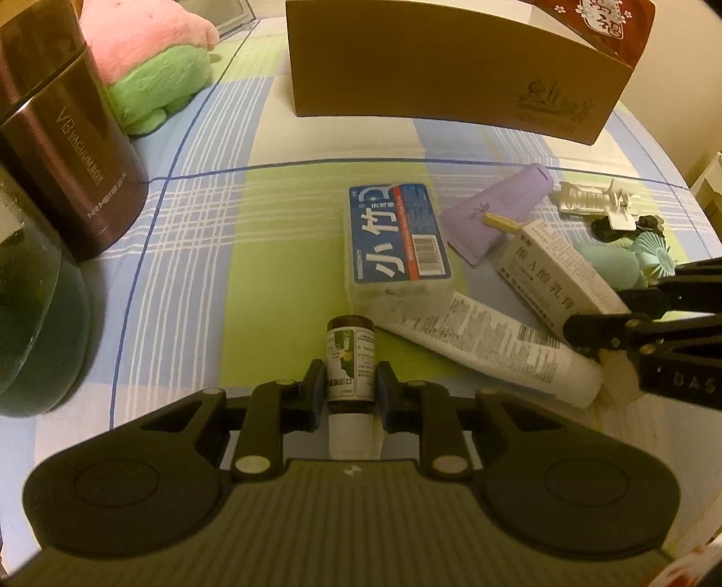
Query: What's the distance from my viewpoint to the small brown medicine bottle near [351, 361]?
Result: It's 0.145 m away.
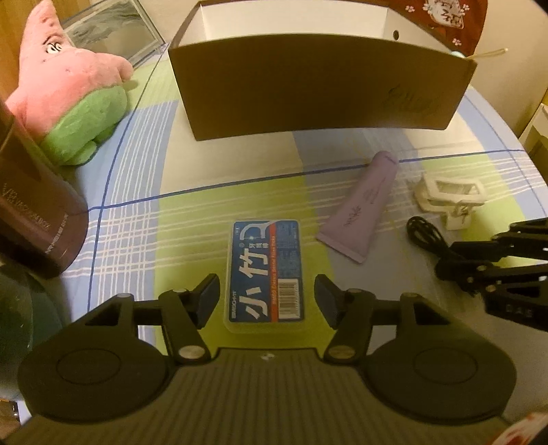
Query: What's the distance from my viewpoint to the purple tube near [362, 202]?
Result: It's 0.211 m away.
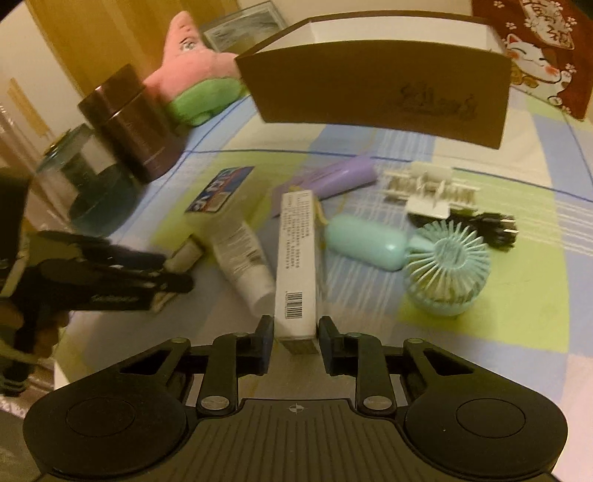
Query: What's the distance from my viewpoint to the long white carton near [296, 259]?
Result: It's 0.159 m away.
